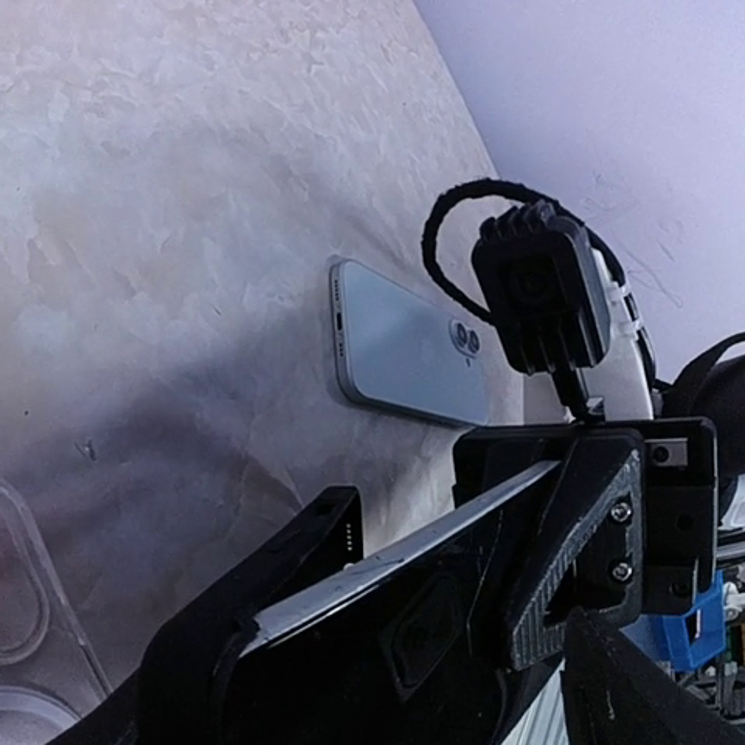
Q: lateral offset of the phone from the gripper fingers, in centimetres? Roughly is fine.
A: With respect to the gripper tips, the lateral displacement of the phone is 1 cm to the right.
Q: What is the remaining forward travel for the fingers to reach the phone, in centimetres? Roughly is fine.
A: In the pointing direction, the distance still to close between the jaws and the phone is 20 cm.
